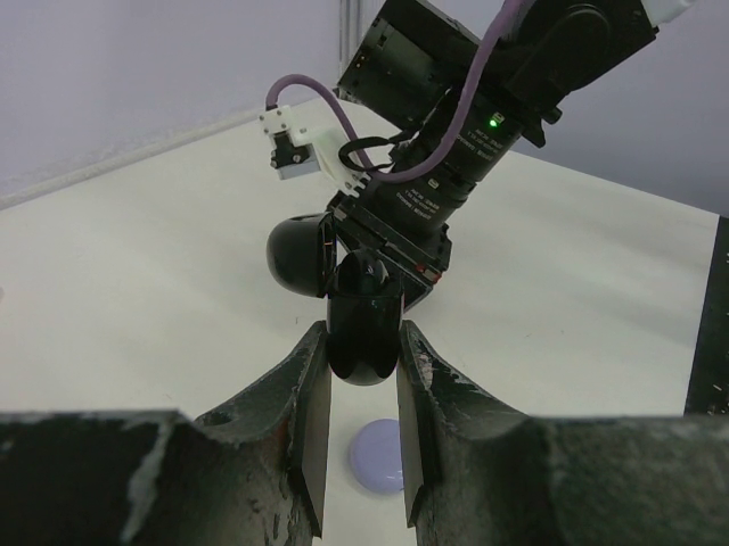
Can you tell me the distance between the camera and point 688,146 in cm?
64.1

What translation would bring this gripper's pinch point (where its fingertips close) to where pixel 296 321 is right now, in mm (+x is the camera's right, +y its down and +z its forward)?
(-65, 25, 252)

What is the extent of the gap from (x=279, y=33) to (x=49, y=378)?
642mm

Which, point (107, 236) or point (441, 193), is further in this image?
point (107, 236)

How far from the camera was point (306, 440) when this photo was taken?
80mm

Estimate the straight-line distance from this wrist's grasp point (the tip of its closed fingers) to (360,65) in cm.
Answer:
18.0

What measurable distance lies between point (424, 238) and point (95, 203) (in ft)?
1.43

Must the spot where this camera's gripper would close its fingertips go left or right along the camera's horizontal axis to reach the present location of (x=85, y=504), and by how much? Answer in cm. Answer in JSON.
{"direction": "left", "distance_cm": 1.7}

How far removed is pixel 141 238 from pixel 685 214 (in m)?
0.69

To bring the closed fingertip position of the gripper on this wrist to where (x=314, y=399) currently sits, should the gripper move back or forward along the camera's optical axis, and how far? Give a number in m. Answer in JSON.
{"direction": "back", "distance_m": 0.057}

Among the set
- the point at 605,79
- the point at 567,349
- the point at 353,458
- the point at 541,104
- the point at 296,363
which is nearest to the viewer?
the point at 296,363

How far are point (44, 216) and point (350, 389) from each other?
425 millimetres

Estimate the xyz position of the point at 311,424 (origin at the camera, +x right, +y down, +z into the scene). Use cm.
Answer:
(-1.2, 3.0, 8.8)

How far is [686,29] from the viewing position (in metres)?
0.59

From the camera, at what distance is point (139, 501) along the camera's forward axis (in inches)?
1.20

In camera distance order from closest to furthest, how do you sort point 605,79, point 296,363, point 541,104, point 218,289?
1. point 296,363
2. point 541,104
3. point 218,289
4. point 605,79

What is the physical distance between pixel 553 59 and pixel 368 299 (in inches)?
7.66

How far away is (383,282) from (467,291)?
1.099 ft

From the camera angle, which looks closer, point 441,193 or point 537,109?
point 537,109

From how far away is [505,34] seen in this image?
0.830ft

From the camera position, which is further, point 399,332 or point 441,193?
point 441,193

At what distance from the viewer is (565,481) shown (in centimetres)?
3.2

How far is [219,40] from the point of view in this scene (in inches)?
26.08

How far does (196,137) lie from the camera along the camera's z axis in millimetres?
691

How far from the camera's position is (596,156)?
0.72 metres

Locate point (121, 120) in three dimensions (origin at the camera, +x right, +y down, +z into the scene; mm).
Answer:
(-338, -206, 594)

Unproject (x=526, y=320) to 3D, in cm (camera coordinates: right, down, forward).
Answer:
(14.6, 4.5, 41.7)
